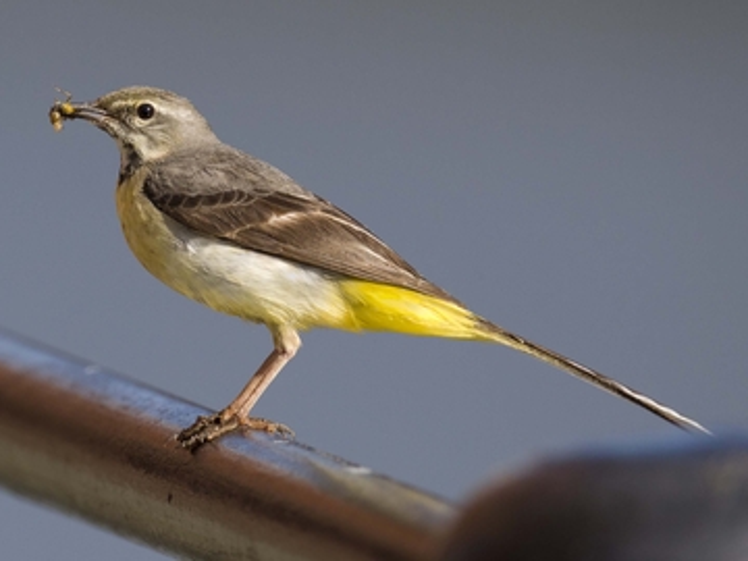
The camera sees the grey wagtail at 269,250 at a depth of 52cm.
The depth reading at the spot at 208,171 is 55cm.
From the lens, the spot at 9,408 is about 36cm away.
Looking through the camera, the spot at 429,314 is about 52cm away.
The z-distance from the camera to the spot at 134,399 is 36cm.
